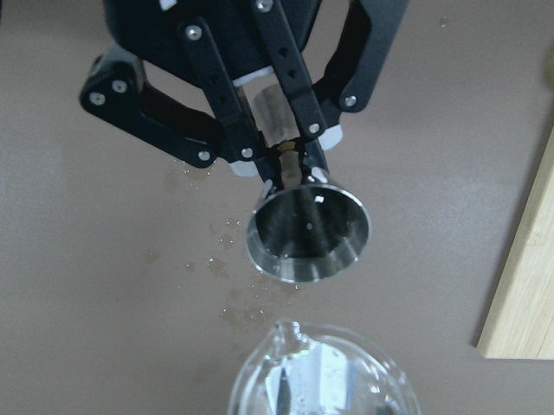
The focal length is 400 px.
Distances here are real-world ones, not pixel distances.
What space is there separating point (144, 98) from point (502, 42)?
314 mm

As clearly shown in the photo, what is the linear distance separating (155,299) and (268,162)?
25.5 centimetres

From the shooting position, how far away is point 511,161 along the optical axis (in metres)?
0.374

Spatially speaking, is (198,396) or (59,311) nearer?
(59,311)

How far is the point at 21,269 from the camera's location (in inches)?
14.11

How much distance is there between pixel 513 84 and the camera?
34.9cm

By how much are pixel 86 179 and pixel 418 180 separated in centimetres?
29.4

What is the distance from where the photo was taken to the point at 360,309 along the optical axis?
41.5 centimetres

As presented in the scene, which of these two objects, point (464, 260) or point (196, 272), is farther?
point (464, 260)

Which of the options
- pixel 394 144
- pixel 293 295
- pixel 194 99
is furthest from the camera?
pixel 293 295

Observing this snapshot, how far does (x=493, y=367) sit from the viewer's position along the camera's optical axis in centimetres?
46.4

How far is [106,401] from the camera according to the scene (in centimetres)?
42.0

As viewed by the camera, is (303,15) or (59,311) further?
(59,311)

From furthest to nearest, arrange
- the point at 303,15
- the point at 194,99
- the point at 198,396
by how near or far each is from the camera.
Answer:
the point at 198,396
the point at 194,99
the point at 303,15

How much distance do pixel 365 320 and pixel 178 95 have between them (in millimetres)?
288

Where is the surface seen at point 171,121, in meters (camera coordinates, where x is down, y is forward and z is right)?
(-0.035, 0.166, -0.044)

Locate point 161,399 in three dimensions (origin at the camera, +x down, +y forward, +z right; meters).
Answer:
(0.206, 0.427, -0.124)

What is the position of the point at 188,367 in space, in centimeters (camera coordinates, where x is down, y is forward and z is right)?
(16.8, 41.6, -9.3)

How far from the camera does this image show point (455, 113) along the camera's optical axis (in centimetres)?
35.3

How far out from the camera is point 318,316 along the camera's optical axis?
16.23 inches

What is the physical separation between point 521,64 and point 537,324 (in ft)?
0.888

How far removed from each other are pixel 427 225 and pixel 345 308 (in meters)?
0.117

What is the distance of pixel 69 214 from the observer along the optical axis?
346mm
